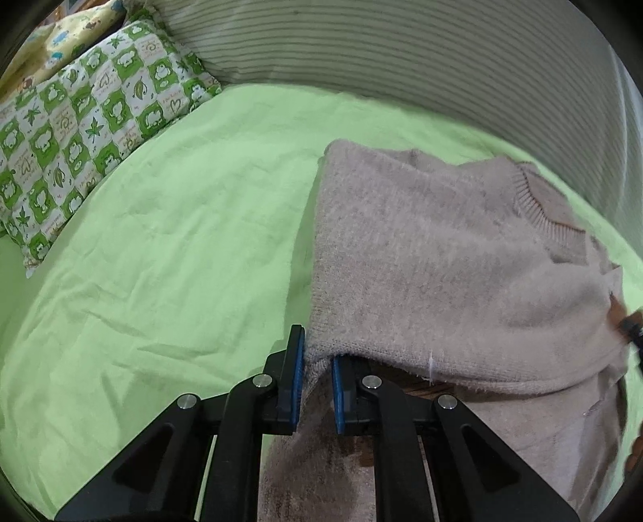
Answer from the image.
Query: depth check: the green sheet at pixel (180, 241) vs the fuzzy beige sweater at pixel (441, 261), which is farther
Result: green sheet
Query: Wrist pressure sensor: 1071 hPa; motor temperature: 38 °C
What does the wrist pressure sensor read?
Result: 1071 hPa
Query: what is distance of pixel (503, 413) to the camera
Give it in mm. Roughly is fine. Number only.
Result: 86
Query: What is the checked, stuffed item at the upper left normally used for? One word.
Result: Sleeping
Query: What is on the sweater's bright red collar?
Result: The collar isn't red; it's greyish-beige.
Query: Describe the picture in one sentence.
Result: A black two-fingered gripper is at the edge of a folded greyish-beige sweater lying on a light green sheet, with a patterned pillow at the upper left.
